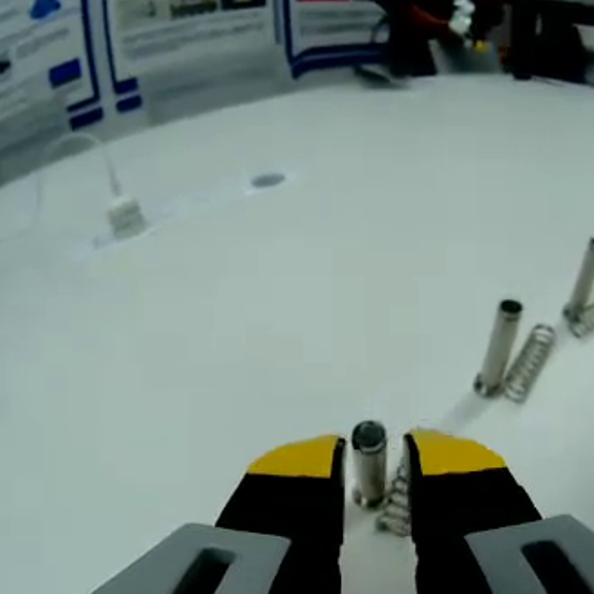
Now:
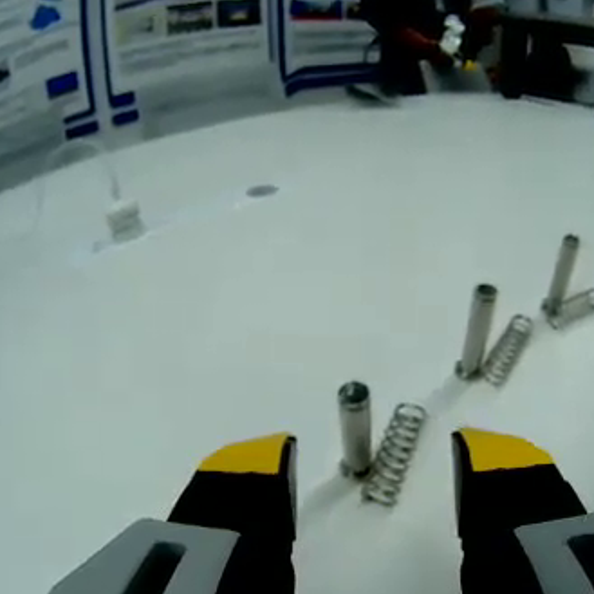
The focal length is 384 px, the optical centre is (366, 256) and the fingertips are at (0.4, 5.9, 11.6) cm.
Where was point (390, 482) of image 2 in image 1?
[404, 508]
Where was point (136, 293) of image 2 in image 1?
[138, 296]
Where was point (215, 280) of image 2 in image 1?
[220, 281]
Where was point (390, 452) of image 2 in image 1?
[405, 480]
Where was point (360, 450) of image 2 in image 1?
[374, 480]
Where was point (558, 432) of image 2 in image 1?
[575, 450]
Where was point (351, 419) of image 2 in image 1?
[364, 456]
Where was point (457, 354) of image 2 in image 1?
[477, 369]
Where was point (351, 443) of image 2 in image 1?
[365, 474]
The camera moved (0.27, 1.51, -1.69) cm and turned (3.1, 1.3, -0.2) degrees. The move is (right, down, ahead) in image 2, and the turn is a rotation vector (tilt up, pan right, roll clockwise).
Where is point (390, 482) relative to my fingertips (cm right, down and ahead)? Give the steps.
Same point in image 1: (404, 508)
Lens distortion: too large to triangulate
Depth ≈ 14.9 cm
Right of the camera ≈ 1.0 cm
Down from the camera ≈ 10.0 cm
Offset = (right, down, depth) − fingertips = (1.0, 10.0, 14.9) − (0.4, 5.9, 11.6) = (0.6, 4.1, 3.3) cm
Between the fingers? no
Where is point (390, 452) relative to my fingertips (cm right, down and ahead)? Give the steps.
Same point in image 1: (405, 480)
Lens distortion: too large to triangulate
Depth ≈ 16.3 cm
Right of the camera ≈ 1.1 cm
Down from the camera ≈ 9.1 cm
Offset = (right, down, depth) − fingertips = (1.1, 9.1, 16.3) − (0.4, 5.9, 11.6) = (0.7, 3.2, 4.7) cm
Between the fingers? no
